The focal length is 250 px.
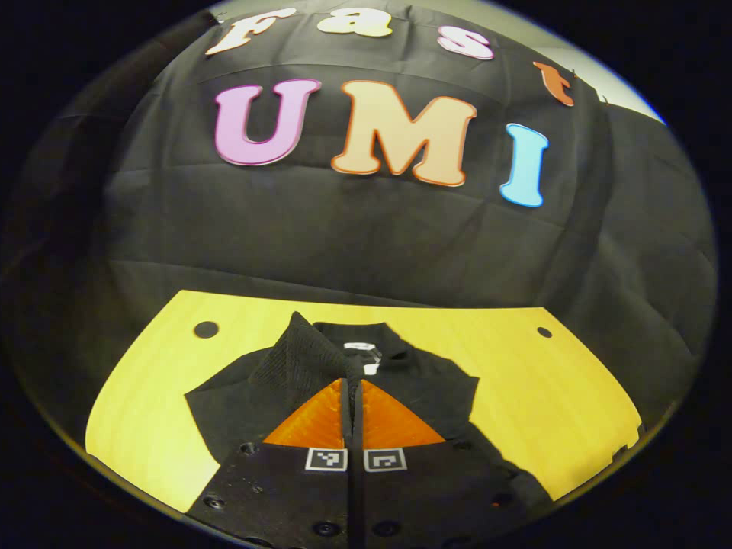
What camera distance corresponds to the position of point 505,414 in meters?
0.28

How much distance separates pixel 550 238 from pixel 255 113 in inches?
34.90

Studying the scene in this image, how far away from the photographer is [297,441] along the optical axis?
0.233 feet

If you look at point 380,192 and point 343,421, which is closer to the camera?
point 343,421

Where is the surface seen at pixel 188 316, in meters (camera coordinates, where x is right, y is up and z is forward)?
(-0.341, -0.092, 0.367)

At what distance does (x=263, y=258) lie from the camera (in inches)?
23.90

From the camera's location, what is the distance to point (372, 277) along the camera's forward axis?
649 mm

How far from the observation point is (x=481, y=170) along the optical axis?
503mm

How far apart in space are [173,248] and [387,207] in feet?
2.06

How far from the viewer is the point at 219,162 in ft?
1.60

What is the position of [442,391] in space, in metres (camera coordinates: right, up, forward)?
(0.115, -0.195, 0.306)

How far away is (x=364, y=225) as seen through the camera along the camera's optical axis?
58.5cm

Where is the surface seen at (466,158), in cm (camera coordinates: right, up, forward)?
(25.0, 32.4, 49.4)

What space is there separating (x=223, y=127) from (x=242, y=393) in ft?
2.27

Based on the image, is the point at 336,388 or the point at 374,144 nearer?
the point at 336,388

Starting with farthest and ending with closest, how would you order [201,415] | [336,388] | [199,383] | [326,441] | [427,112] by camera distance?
[427,112], [199,383], [201,415], [336,388], [326,441]

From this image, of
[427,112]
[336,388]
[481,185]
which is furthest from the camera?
[481,185]

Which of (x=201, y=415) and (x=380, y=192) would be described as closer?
(x=201, y=415)

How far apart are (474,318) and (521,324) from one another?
145mm

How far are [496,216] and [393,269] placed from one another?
1.052 feet

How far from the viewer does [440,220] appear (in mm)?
568

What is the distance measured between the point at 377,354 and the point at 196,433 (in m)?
0.31

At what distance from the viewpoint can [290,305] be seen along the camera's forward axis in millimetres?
488
